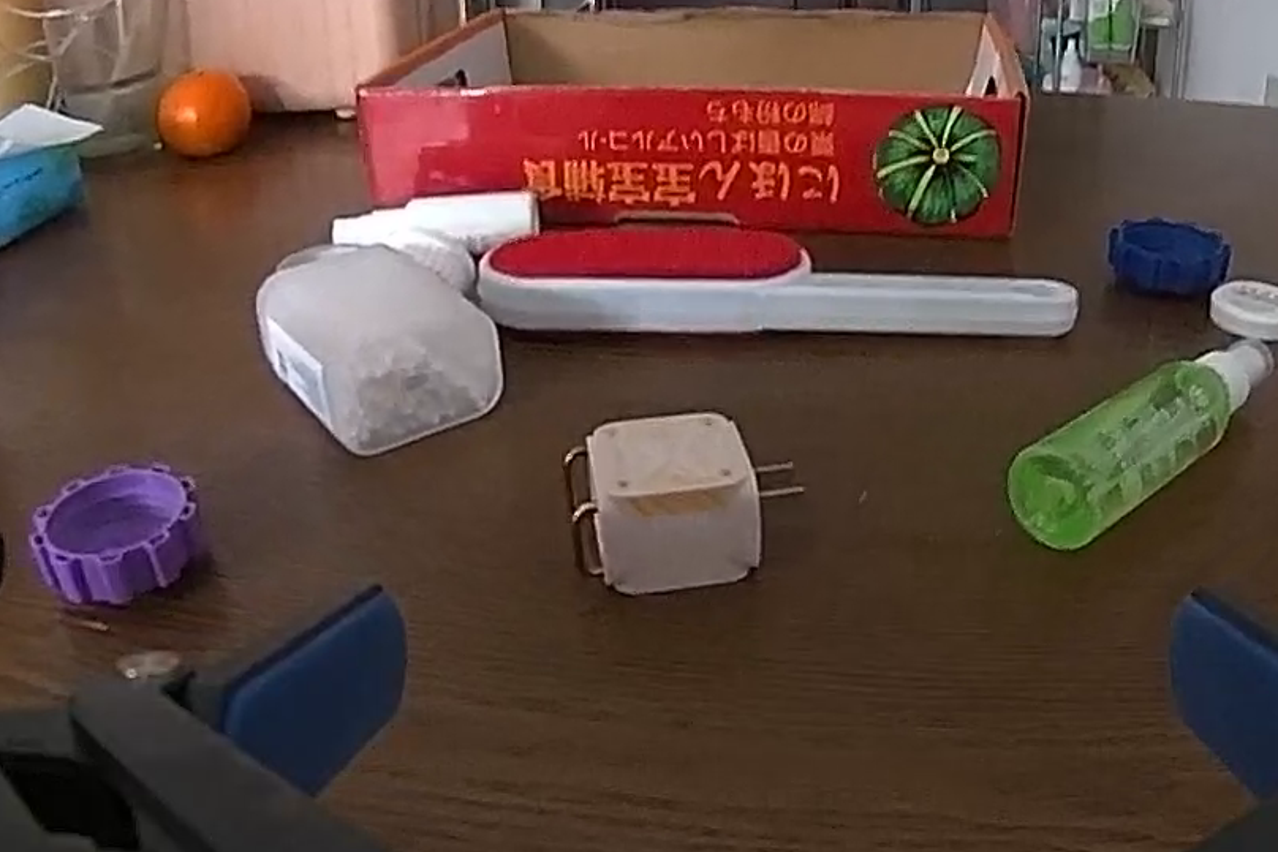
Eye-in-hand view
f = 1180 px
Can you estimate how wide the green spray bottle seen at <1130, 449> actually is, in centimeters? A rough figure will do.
The green spray bottle seen at <1130, 449>: about 3 centimeters.
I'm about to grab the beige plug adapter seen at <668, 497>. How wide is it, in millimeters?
That'd be about 49 millimeters.
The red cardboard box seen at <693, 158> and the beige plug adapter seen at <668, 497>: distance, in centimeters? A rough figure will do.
About 28 centimeters apart.
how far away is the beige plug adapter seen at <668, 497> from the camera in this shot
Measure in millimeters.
Roughly 300 millimeters.
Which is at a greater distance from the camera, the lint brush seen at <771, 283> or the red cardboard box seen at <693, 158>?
The red cardboard box sits farther back.
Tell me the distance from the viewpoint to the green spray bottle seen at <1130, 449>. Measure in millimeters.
It's about 330 millimeters away.
